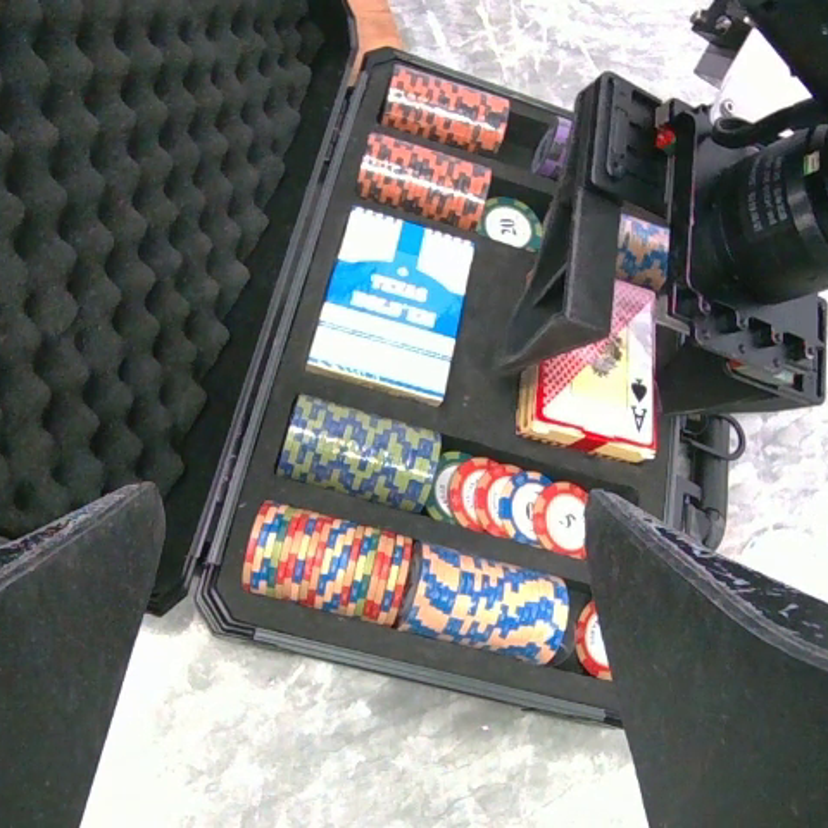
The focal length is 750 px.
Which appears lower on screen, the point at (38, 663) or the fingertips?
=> In the frame, the point at (38, 663) appears lower than the fingertips.
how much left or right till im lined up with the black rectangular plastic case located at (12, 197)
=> I'd say 124 mm left.
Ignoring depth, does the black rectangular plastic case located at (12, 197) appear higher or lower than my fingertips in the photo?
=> The black rectangular plastic case located at (12, 197) is higher in the photo.
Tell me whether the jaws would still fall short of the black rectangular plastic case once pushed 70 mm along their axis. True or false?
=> true
